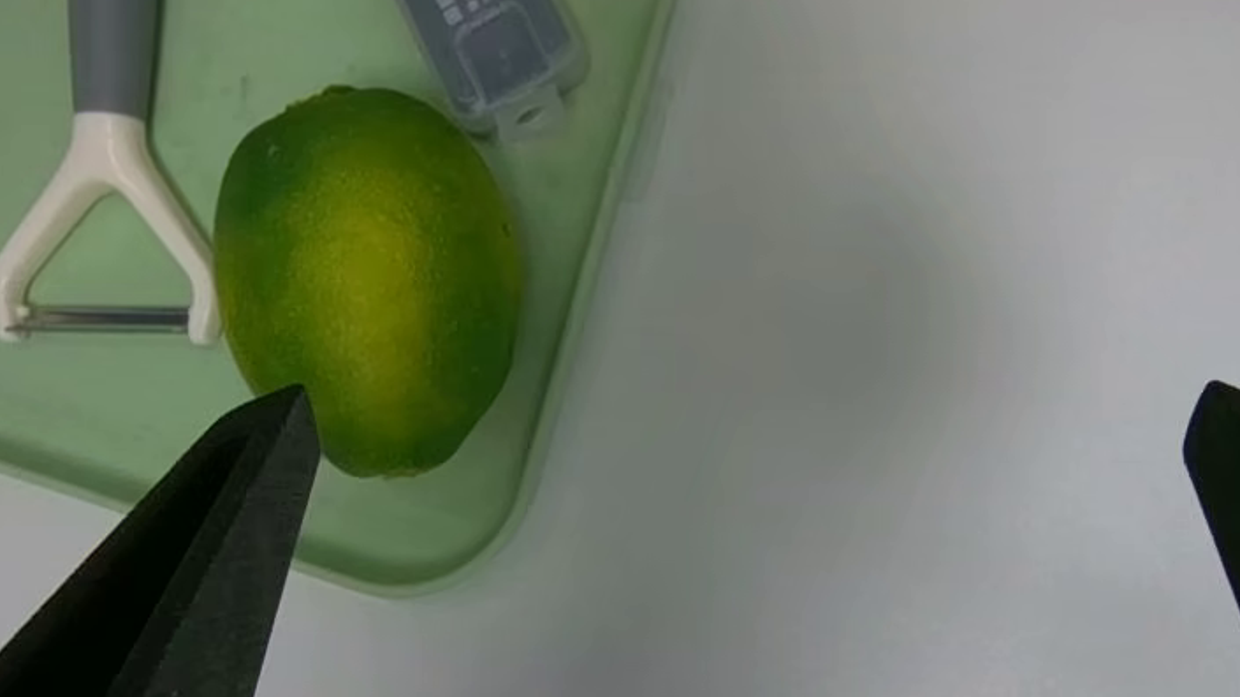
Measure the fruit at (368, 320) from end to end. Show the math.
Actual size ≈ 8.1 cm
Endpoints: (368, 90), (368, 476)
Size in pixels = 476 - 90 = 386 px
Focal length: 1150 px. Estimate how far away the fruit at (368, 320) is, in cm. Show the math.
Distance from the camera = focal length × actual size / size in pixels = 1150 × 8.1 / 386 = 24.1 cm
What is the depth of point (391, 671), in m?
0.288
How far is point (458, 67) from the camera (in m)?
0.274
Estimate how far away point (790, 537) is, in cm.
27.1
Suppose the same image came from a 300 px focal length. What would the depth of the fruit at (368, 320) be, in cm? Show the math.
Distance from the camera = focal length × actual size / size in pixels = 300 × 8.1 / 386 = 6.3 cm
